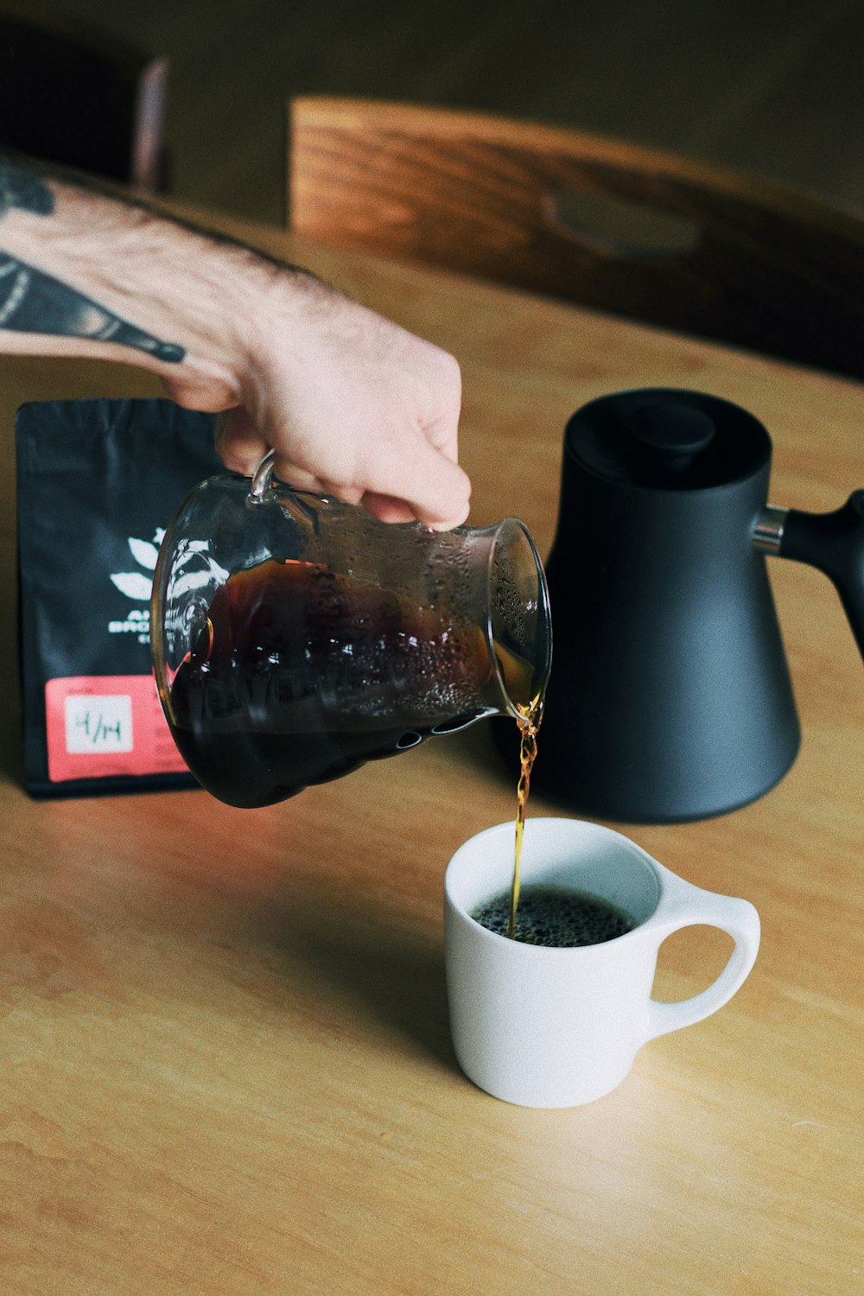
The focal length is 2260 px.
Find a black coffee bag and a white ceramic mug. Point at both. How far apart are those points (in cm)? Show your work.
Black coffee bag: pixel (98, 587), depth ≈ 93.5 cm
White ceramic mug: pixel (576, 987), depth ≈ 78.6 cm
Difference across the image ≈ 23.7 cm
Depth difference = 93.5 − 78.6 = 14.9 cm
Total distance = √(difference across the image² + depth difference²) = √(23.7² + 14.9²) = 28.0 cm
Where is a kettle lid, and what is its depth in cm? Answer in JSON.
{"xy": [666, 440], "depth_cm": 88.1}
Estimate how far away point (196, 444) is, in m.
0.932
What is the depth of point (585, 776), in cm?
92.6
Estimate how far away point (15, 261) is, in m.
0.822
